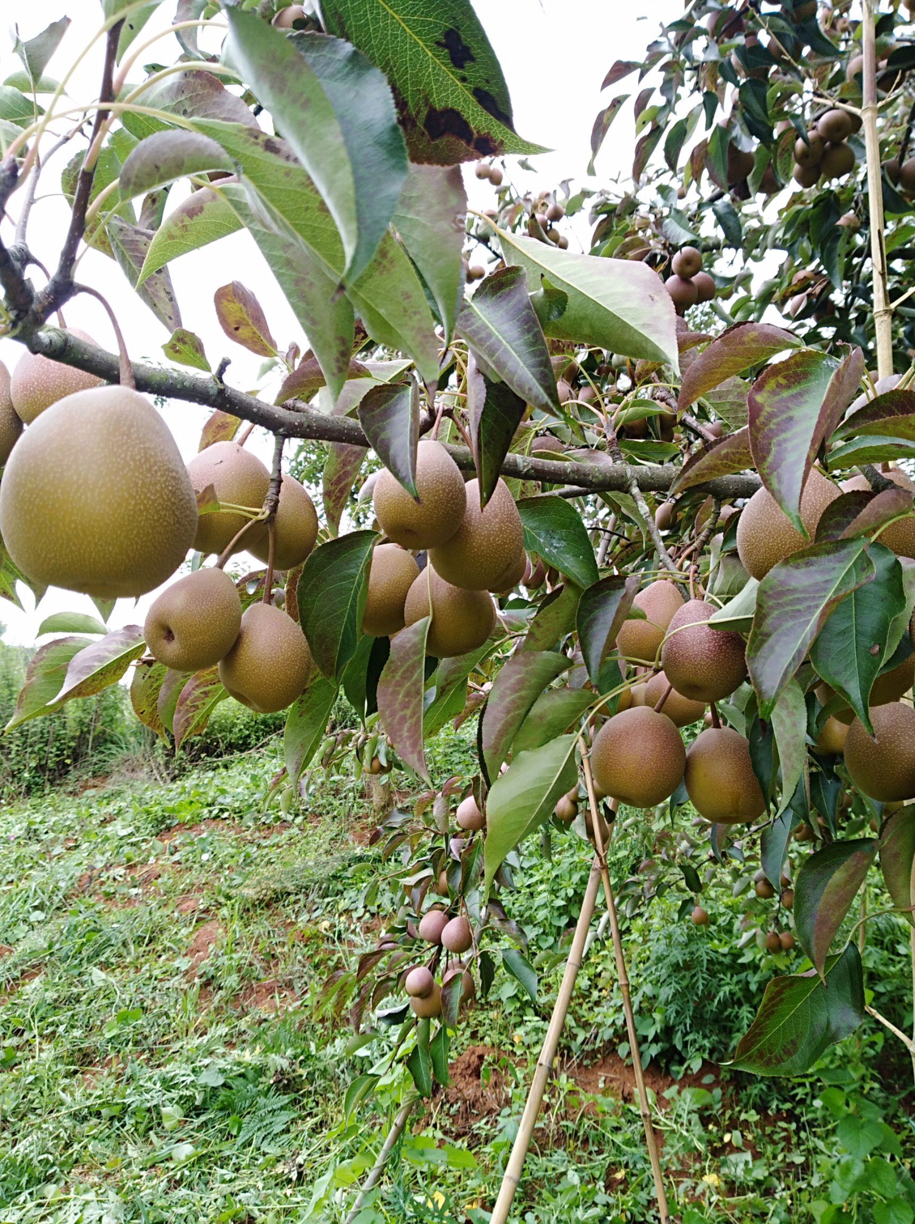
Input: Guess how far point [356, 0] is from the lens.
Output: The depth is 46.7 cm.
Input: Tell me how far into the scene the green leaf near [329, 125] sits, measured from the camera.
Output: About 36.4 cm from the camera.
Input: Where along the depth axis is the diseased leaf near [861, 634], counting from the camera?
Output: 58.6 cm or so.
